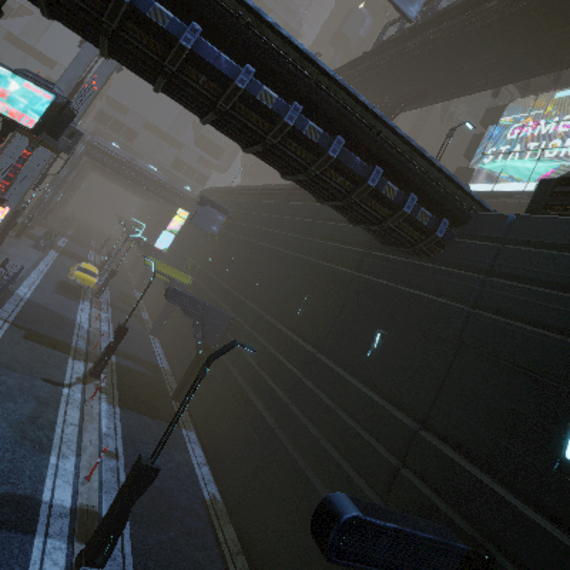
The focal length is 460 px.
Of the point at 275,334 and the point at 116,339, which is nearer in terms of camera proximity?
the point at 275,334

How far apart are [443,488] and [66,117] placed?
51.9 feet

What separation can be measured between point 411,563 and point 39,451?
11626 millimetres

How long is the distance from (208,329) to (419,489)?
51.7 ft

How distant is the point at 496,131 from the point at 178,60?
89.4ft

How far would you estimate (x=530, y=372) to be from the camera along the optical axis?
30.5ft

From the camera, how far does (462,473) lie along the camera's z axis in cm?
956

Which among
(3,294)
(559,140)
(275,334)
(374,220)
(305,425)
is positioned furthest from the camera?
(3,294)

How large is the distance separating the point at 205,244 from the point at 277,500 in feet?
88.5

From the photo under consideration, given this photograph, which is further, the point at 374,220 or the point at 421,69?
the point at 421,69

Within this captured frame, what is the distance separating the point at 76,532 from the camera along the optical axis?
12.5 metres

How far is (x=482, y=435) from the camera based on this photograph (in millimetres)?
9735

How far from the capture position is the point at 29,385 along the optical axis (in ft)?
61.4

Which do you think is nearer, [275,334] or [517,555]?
[517,555]

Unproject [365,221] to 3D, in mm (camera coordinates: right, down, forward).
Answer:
(2444, -1923, 13328)

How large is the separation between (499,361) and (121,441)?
1366cm

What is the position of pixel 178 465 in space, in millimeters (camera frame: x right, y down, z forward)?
(-3670, 6399, 18397)

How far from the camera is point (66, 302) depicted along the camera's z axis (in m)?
32.6

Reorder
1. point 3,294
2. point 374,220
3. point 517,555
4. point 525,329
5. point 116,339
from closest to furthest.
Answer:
point 517,555
point 525,329
point 374,220
point 116,339
point 3,294

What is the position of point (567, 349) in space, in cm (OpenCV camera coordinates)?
(562, 129, 856)

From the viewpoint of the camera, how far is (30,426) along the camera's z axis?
1609 centimetres

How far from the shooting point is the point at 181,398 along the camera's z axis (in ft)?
81.1

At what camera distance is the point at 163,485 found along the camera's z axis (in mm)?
16536
